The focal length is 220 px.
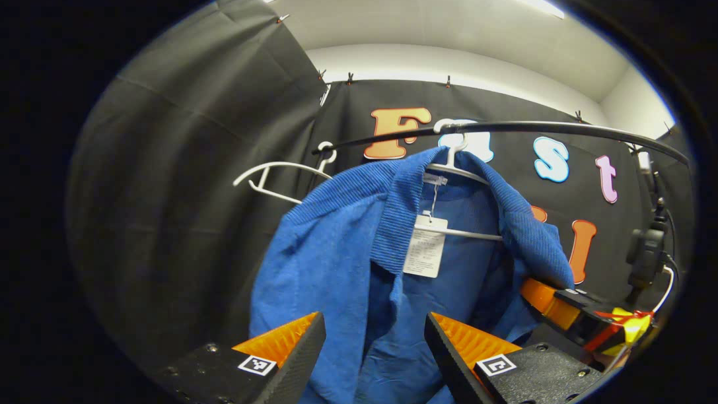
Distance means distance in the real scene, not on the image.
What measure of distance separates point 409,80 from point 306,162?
73.9 cm

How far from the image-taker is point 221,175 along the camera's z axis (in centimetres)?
57.1

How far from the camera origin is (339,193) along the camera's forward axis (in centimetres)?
26.5

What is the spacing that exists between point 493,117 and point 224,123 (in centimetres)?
106.7

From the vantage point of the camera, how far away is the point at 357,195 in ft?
0.872

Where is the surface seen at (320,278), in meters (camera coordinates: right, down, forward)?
(-0.046, 0.099, 0.227)

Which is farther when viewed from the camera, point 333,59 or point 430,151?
point 333,59

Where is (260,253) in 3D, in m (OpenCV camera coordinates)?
(-0.409, 0.233, 0.777)

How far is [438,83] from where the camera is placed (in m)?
0.882

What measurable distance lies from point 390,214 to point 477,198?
0.126 meters

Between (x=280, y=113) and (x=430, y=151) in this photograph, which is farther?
(x=280, y=113)

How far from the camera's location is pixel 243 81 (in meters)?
0.533

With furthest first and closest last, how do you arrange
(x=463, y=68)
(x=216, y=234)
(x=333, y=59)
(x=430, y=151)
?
(x=333, y=59) > (x=463, y=68) > (x=216, y=234) > (x=430, y=151)

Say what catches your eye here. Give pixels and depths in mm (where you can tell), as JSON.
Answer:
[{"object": "black rail", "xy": [518, 128], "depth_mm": 203}, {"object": "empty white hanger", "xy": [273, 173]}]

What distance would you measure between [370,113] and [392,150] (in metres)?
0.280

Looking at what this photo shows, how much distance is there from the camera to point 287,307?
8.15 inches

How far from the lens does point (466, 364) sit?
0.200 ft

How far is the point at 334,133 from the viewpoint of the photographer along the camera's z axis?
991 mm
